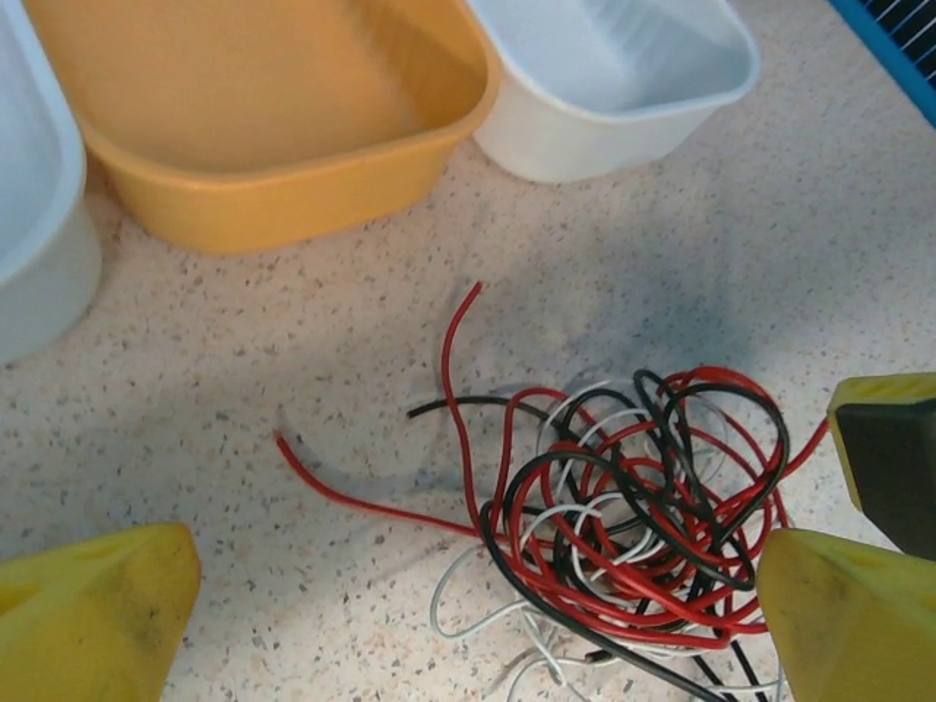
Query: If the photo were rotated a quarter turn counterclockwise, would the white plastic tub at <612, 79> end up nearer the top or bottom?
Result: top
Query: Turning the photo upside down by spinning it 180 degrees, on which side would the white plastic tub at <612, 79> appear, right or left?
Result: left
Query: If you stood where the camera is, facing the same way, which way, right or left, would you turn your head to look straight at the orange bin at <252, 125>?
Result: left
